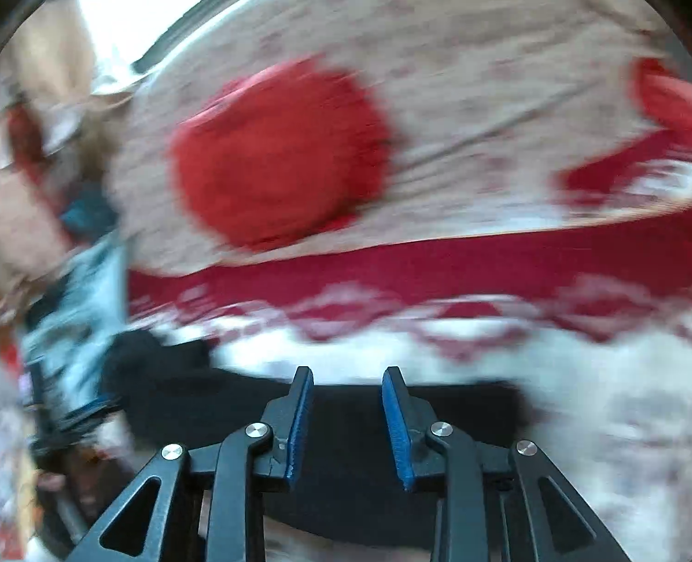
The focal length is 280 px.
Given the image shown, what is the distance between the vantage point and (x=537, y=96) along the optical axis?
11.75 inches

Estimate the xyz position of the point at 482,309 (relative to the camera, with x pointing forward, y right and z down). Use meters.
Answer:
(0.218, 0.114, 0.022)

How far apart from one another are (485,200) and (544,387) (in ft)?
1.04

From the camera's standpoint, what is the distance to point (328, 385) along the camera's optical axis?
8.80 inches

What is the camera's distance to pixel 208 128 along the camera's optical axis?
0.37 metres

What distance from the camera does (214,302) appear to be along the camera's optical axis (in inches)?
14.91

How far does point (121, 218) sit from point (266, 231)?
79.5 cm

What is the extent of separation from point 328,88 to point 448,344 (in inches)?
14.07

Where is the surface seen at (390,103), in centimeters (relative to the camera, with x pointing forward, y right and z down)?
(39.7, 7.3, -29.3)

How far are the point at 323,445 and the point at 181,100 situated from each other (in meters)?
0.75

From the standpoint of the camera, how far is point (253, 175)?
39.6cm

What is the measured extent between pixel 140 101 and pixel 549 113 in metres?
0.95

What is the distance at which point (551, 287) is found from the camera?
20.2 centimetres

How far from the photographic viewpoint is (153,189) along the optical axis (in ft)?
2.11

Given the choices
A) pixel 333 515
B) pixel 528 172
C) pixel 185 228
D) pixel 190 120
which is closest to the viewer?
pixel 333 515

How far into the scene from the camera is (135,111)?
0.54m

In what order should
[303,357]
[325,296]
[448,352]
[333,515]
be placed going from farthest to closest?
1. [325,296]
2. [303,357]
3. [448,352]
4. [333,515]

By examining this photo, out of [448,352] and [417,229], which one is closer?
[448,352]

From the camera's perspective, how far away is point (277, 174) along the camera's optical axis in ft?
1.28

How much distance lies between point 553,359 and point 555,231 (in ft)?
0.49

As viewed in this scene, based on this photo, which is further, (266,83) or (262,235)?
(262,235)

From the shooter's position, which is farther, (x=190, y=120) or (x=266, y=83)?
(x=190, y=120)

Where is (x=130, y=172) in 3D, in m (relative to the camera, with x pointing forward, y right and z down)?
(0.666, -0.681, -0.363)
